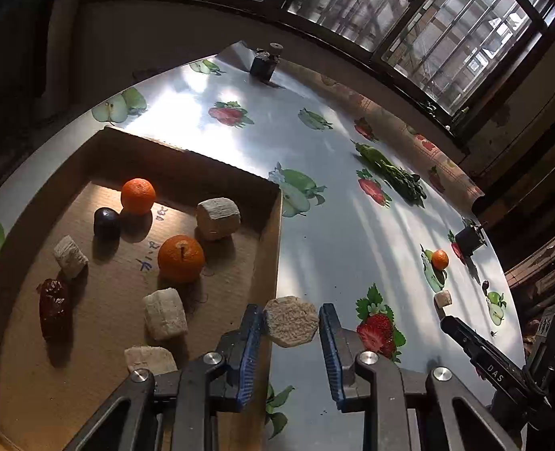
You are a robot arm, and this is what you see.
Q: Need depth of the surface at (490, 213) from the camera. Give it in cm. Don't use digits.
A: one hundred six centimetres
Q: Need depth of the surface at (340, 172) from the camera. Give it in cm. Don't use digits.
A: thirty-eight centimetres
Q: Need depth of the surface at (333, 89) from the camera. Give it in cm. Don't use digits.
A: fifty-seven centimetres
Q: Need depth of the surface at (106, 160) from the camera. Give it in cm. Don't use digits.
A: twenty-one centimetres
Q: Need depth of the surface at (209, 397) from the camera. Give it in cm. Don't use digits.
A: six centimetres
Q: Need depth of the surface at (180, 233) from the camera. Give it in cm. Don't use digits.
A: twenty centimetres
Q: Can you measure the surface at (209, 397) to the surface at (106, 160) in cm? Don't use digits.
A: twenty-five centimetres
